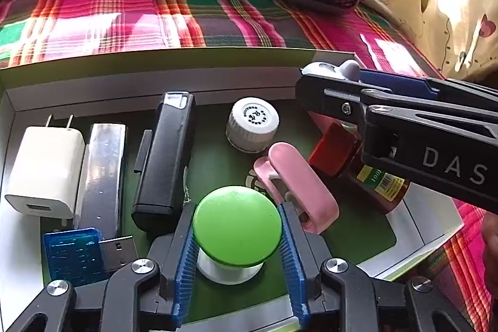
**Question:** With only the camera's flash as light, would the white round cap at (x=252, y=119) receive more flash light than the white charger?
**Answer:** no

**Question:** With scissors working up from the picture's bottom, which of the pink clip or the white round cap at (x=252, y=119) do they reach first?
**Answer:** the pink clip

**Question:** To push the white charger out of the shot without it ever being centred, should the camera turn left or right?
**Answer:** right

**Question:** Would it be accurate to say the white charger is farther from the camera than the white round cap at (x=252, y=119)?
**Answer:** no

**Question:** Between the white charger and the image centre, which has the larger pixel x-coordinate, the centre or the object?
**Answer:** the centre

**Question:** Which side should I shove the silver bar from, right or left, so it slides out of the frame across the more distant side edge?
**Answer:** left

